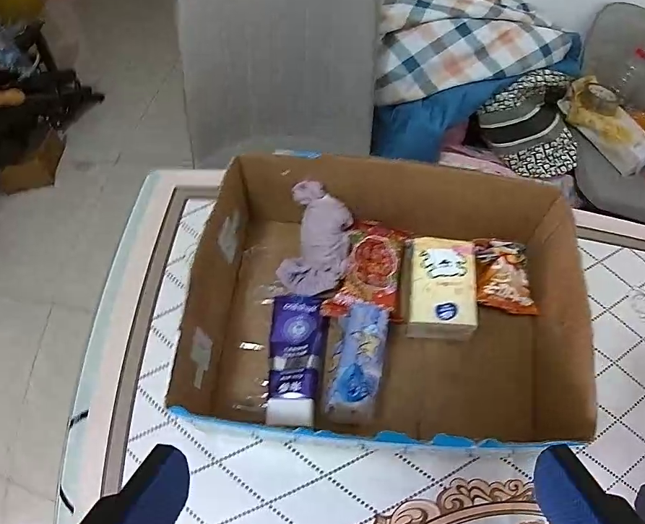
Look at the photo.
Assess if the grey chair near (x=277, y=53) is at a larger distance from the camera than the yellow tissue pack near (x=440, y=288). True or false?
True

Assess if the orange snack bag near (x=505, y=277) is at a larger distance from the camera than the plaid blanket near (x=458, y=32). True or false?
False

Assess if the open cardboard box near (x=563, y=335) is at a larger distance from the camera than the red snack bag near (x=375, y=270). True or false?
False

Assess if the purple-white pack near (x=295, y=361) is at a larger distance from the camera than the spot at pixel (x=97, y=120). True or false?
False

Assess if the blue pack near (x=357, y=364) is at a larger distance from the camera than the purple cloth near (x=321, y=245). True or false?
False

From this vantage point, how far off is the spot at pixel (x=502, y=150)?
About 0.975 m

